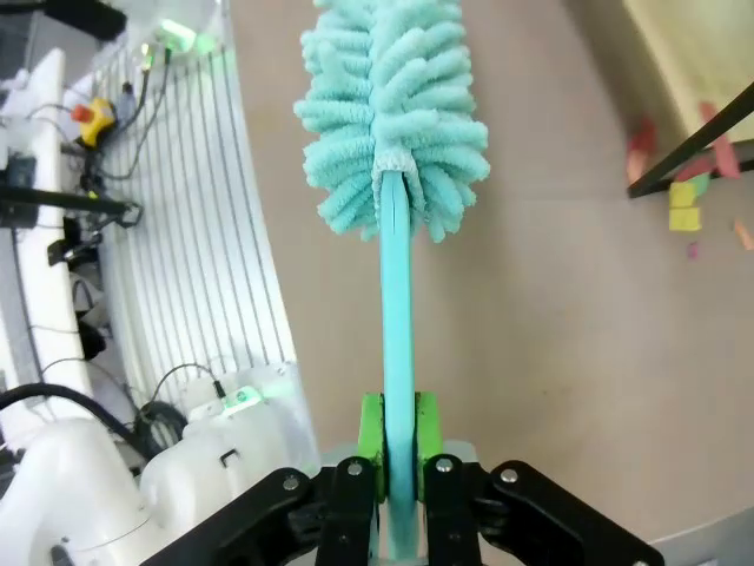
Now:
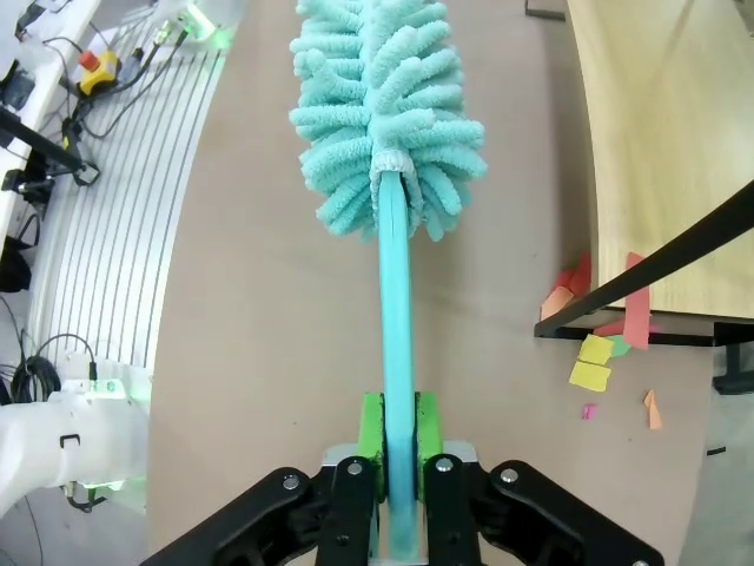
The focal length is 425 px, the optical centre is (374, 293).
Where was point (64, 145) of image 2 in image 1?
[93, 198]
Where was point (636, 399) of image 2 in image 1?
[728, 227]
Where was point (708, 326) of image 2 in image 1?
out of view
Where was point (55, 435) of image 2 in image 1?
[215, 458]
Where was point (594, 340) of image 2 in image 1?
[678, 186]
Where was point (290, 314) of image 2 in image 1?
[410, 254]
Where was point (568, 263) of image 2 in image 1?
[632, 128]
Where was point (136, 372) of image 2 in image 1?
[260, 372]
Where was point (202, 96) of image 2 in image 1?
[213, 98]
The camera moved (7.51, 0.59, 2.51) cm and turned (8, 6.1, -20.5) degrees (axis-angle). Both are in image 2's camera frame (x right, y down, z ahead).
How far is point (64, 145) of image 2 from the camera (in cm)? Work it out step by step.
In image 1: (93, 198)
Lens distortion: too large to triangulate
Depth: about 68.6 cm
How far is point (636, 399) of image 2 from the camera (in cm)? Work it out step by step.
In image 1: (728, 227)
Lens distortion: too large to triangulate
Depth: about 34.1 cm
